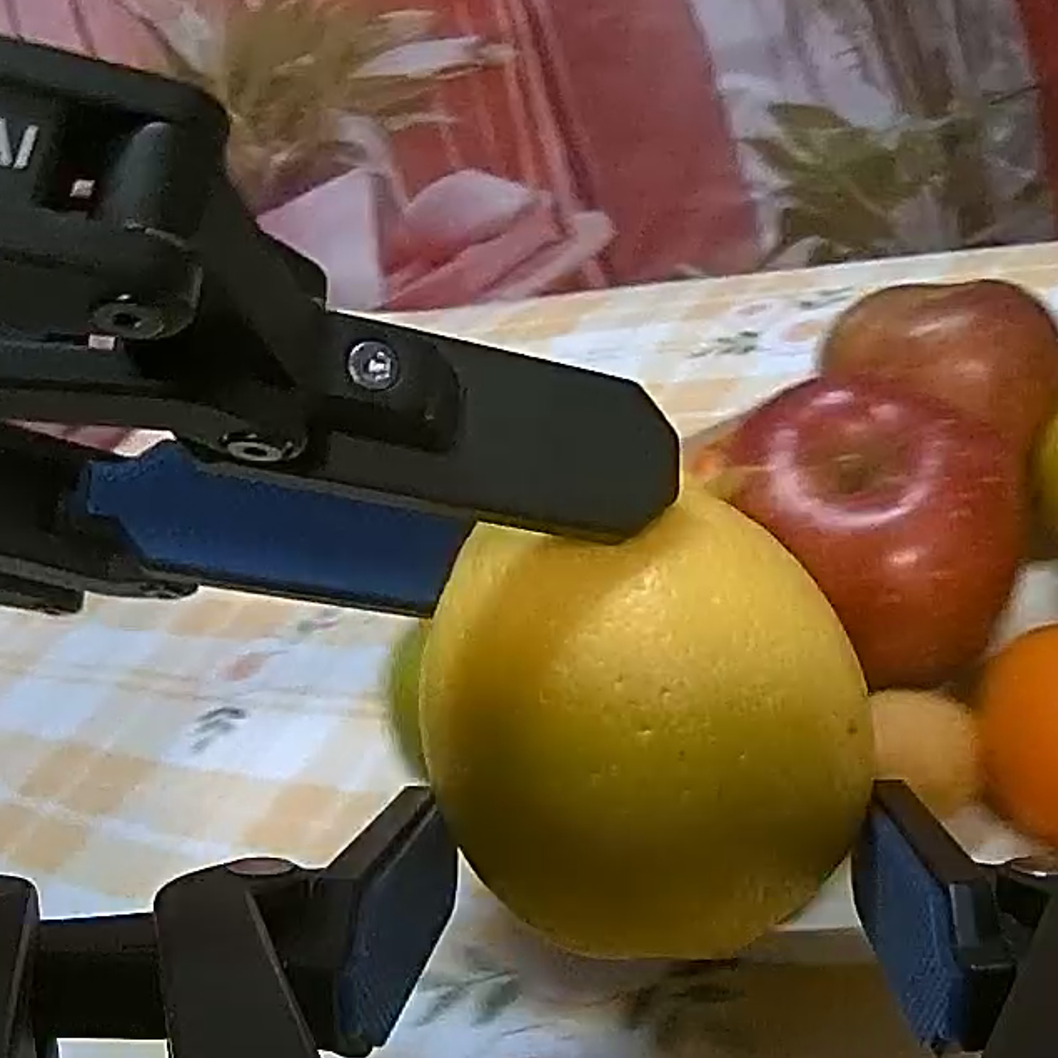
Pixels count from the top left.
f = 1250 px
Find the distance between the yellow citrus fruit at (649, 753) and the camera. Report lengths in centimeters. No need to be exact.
12 centimeters

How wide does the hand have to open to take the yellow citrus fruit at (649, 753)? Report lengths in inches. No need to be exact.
2 inches

